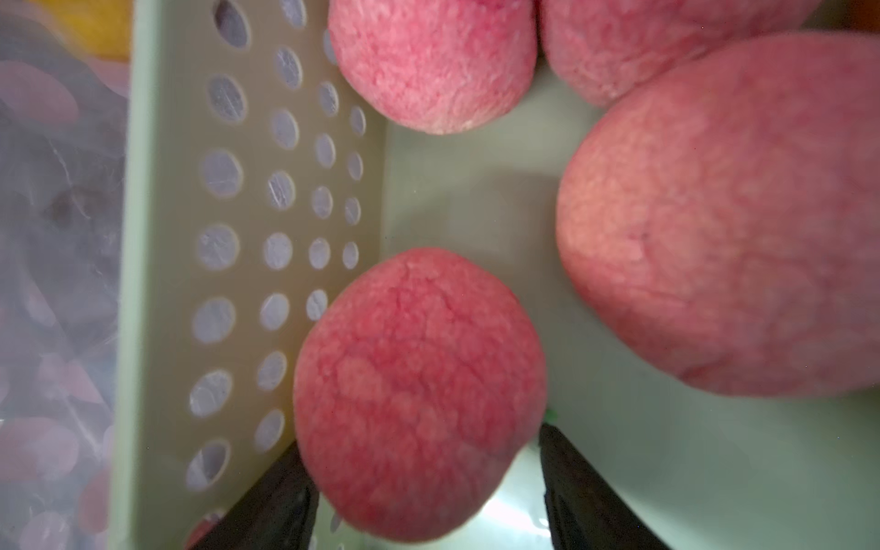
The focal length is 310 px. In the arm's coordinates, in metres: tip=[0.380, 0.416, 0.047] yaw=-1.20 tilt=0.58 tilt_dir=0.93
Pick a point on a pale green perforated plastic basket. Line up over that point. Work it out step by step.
Pale green perforated plastic basket: at (239, 228)
Spot straight below the gripper: (432, 444)
Error right in the image ≈ -0.035 m
Error up in the image ≈ 0.059 m
Image right, in the arm's axes = (cos(yaw), sin(yaw)) = (cos(-1.20), sin(-1.20)) = (0.362, -0.932)
Image up, in the arm's axes = (-sin(yaw), cos(yaw)) = (0.932, 0.362)
Move = error right · image right + error up · image up = -0.035 · (0.362, -0.932) + 0.059 · (0.932, 0.362) = (0.042, 0.054) m
Target = tip + move = (0.380, 0.416) + (0.042, 0.054) = (0.422, 0.470) m
Distance to move = √(0.042² + 0.054²) = 0.068 m
Lined up before moving (within 0.02 m)? 0.068 ≥ 0.02, so no
